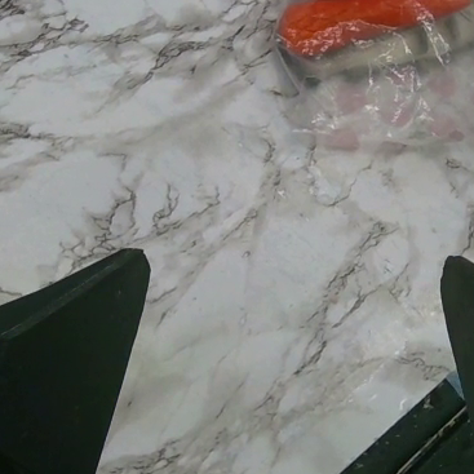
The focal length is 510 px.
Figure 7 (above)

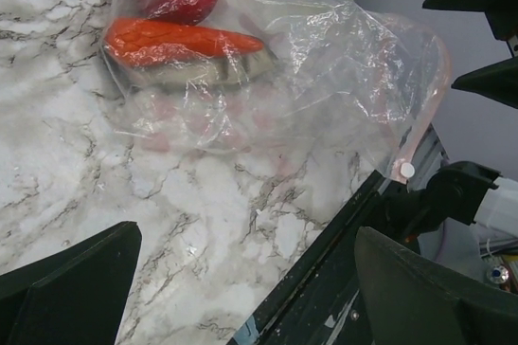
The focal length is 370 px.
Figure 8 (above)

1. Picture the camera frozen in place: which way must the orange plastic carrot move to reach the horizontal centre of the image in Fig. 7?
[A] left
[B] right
[A] left
